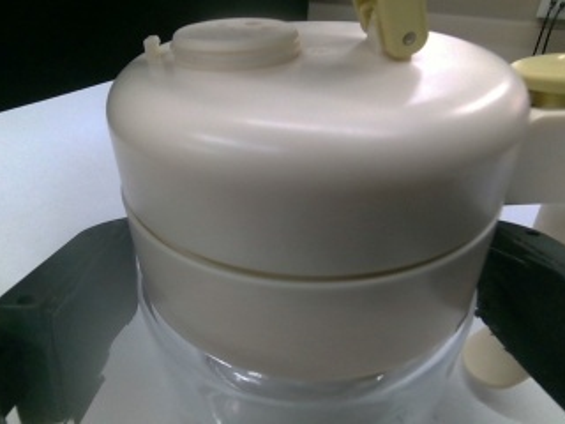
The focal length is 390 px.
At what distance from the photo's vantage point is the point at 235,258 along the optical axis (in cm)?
5.0

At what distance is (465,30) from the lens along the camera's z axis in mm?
1159

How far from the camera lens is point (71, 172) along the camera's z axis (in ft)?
0.88

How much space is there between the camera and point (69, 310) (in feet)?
0.19

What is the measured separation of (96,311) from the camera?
0.07m

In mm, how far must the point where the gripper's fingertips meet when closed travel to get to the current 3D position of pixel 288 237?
66

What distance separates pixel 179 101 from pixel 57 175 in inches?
10.26

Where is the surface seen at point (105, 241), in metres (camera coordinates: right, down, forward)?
(-0.034, 0.006, 0.071)

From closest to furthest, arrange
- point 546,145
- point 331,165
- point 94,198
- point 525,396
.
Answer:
point 331,165, point 546,145, point 525,396, point 94,198

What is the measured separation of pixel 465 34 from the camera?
45.83 inches

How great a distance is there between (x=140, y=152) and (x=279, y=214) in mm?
20

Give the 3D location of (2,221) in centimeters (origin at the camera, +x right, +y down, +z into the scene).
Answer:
(-16.7, 0.6, 22.1)

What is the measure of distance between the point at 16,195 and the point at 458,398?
10.67 inches

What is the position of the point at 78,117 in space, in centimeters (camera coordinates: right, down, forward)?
(-19.2, -8.9, 35.2)

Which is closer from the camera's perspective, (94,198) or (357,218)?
(357,218)

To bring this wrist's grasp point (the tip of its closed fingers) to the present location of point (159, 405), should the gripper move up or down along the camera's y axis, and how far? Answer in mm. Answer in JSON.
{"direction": "down", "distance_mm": 62}

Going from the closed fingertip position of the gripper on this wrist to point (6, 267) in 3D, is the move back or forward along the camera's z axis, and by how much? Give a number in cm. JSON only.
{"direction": "forward", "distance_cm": 7.7}

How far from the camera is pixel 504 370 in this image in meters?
0.13

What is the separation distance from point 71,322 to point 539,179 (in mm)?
84

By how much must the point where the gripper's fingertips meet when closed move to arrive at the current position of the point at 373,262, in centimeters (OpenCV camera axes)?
(0.7, 0.0, -6.2)

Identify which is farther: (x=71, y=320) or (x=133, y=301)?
(x=133, y=301)

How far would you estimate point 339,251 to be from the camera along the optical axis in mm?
48

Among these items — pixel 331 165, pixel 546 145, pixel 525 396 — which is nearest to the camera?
pixel 331 165

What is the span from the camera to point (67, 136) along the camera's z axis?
1.037 ft

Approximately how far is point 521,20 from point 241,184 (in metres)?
1.33

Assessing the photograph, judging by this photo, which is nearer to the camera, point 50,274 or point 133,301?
point 50,274
